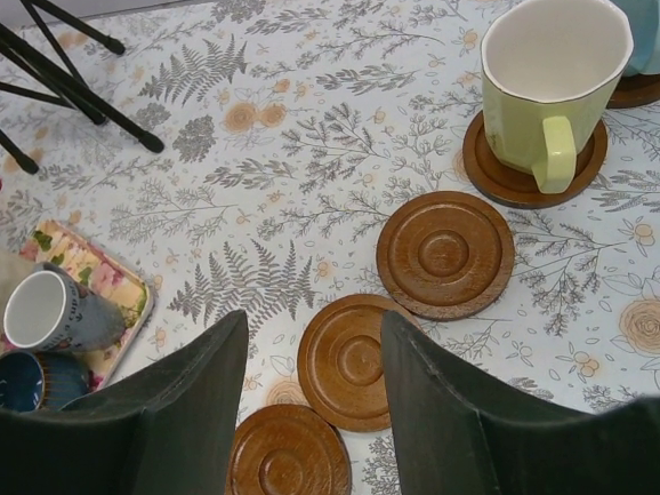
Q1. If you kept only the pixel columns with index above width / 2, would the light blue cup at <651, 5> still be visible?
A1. Yes

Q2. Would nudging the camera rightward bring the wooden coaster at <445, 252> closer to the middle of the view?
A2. Yes

